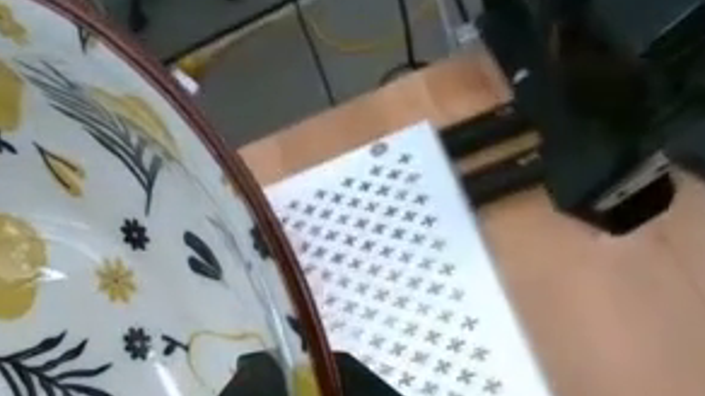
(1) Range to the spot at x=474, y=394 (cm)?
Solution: 31.8
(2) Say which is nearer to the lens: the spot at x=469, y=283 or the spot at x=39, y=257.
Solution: spot at x=39, y=257
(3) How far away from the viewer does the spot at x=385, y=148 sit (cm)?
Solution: 43.5
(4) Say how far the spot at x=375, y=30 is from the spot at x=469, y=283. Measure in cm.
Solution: 211.3
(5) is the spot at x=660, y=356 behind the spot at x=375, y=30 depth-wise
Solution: no
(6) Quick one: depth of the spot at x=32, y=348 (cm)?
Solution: 14.1
